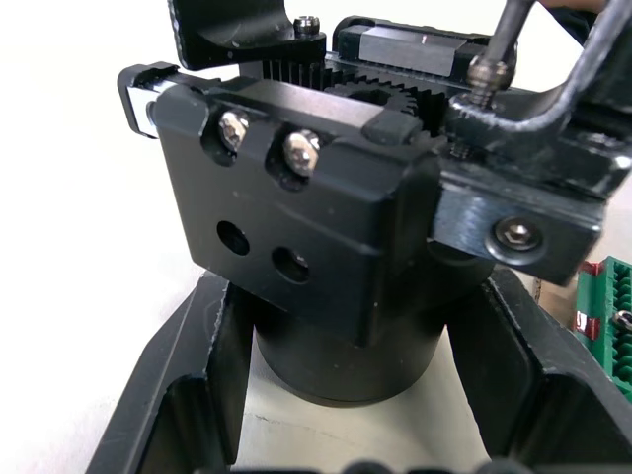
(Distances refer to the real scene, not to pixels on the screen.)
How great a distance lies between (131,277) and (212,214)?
0.07 m

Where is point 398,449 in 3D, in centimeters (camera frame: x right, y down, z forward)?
(1.8, 4.7, 8.5)

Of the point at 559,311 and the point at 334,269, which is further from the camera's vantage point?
the point at 559,311

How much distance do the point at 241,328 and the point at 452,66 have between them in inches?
2.38

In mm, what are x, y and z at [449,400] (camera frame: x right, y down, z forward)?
(32, 40, 93)

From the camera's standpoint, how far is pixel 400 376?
7.9 centimetres

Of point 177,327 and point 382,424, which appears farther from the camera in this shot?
point 382,424

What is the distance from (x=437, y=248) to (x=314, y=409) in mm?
54

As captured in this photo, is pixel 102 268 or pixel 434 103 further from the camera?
pixel 102 268

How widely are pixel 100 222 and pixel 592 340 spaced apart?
14.3 centimetres

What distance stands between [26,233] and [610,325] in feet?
0.54

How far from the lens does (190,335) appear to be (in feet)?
0.21

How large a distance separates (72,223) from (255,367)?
0.250 ft

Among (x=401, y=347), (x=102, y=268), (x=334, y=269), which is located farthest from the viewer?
(x=102, y=268)

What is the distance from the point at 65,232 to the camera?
0.387 feet

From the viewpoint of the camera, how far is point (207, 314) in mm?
66

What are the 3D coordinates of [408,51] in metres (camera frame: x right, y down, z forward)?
(0.017, -0.033, 0.070)

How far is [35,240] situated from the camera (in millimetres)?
115

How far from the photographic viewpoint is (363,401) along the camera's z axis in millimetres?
88

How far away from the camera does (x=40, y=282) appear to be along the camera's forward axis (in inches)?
4.15

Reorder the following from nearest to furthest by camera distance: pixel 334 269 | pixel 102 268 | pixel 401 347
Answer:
pixel 334 269 < pixel 401 347 < pixel 102 268

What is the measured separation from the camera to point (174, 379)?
0.06 meters

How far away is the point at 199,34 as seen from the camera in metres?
0.06
